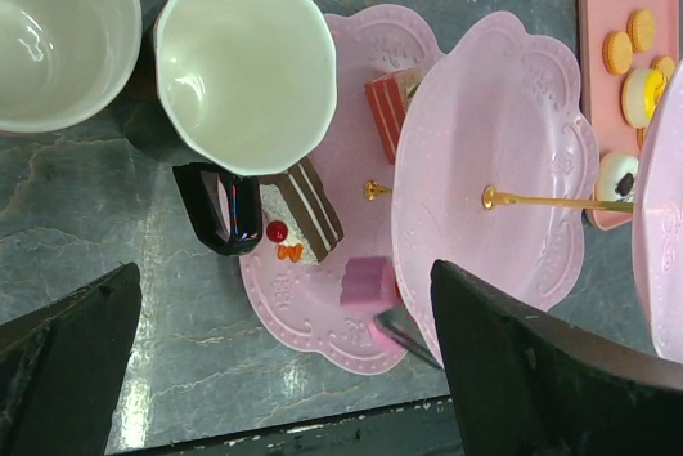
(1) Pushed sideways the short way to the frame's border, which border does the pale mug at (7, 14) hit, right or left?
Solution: left
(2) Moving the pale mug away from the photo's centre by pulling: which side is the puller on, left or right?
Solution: left
